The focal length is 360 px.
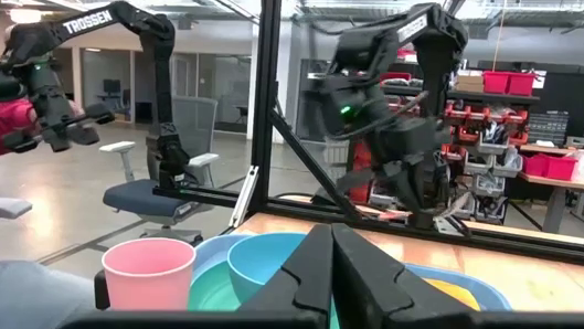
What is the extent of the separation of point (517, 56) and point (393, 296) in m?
4.86

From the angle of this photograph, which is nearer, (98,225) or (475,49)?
(98,225)

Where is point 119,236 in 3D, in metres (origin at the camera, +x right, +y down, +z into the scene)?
(-1.178, 0.496, 2.429)

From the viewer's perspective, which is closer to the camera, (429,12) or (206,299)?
(206,299)

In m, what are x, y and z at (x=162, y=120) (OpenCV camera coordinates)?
(-0.294, -0.098, 0.817)

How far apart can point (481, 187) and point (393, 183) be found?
1759 mm

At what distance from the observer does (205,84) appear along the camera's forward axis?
492.0 centimetres

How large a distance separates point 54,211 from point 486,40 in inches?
184.17

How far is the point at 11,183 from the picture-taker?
341.1 centimetres

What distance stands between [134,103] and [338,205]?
4.59 metres

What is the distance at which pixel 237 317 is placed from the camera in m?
0.04

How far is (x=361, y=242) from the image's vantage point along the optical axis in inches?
3.52

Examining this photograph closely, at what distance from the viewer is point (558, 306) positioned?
49.4 centimetres

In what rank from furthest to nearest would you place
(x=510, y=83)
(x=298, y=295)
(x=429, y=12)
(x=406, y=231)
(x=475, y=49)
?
(x=475, y=49) > (x=510, y=83) > (x=406, y=231) > (x=429, y=12) > (x=298, y=295)

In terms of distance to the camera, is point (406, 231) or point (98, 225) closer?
point (406, 231)

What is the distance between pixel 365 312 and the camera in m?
0.07

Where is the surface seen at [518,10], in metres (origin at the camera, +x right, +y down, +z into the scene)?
(2.450, -1.665, 3.889)

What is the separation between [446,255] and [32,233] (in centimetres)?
270.5

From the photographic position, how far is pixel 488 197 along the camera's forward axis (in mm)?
2033

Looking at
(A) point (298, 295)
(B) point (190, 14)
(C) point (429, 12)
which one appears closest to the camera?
(A) point (298, 295)

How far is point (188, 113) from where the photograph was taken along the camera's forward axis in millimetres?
2292

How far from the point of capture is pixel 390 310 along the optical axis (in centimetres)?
5.8

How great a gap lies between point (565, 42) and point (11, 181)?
5948 mm
